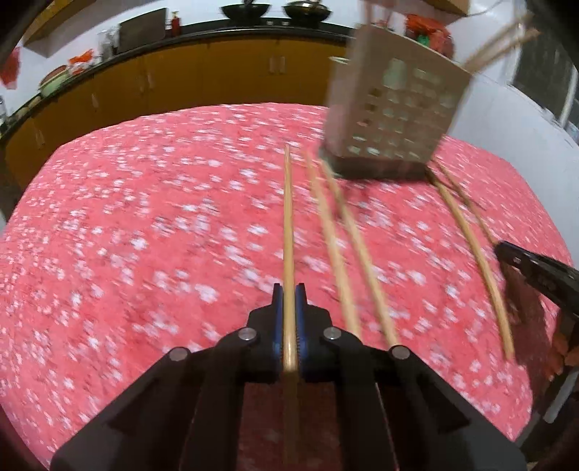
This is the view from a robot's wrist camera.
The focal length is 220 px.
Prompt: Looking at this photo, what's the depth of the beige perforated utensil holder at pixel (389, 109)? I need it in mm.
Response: 149 millimeters or so.

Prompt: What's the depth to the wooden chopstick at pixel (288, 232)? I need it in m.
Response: Roughly 0.146 meters from the viewpoint.

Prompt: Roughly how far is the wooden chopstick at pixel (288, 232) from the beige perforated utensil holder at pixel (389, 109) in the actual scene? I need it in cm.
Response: Roughly 13.2 centimeters in a straight line.

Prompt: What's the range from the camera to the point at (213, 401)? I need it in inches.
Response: Roughly 1.8 inches from the viewpoint.

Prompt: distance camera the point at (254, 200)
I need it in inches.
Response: Roughly 6.9 inches.

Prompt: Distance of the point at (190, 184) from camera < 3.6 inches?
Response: Nope.

